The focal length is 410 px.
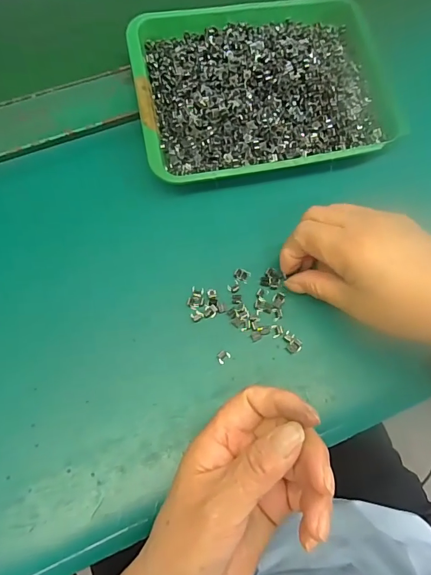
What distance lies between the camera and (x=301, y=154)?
324 millimetres

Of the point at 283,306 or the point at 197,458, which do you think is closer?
the point at 197,458

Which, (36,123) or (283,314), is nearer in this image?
(283,314)

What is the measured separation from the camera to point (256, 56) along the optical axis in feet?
1.114

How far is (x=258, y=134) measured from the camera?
0.325m

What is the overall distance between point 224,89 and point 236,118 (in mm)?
27

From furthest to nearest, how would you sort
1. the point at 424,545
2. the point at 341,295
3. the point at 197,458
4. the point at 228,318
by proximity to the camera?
the point at 424,545 > the point at 228,318 > the point at 341,295 > the point at 197,458

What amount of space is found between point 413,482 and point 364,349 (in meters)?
0.348

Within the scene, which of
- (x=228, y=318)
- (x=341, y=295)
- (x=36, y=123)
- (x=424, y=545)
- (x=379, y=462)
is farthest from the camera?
(x=379, y=462)

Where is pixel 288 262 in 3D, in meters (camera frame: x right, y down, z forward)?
(0.051, -0.017, 0.283)

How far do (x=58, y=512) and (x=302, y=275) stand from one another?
216 millimetres

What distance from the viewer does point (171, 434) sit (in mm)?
271

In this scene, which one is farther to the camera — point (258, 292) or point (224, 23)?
point (224, 23)

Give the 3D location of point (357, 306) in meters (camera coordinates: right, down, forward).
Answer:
(0.089, 0.012, 0.253)

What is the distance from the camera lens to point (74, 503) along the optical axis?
25.6cm

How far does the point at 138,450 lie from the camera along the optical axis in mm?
268

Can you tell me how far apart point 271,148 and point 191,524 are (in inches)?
10.41

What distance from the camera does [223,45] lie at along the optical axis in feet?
1.138

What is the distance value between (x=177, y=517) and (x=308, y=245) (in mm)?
170

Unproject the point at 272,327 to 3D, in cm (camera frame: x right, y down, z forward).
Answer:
(4.1, 2.9, 29.5)

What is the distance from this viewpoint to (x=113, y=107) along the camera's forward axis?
14.03 inches

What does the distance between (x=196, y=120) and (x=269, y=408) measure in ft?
0.759

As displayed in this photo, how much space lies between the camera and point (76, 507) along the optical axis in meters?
0.256
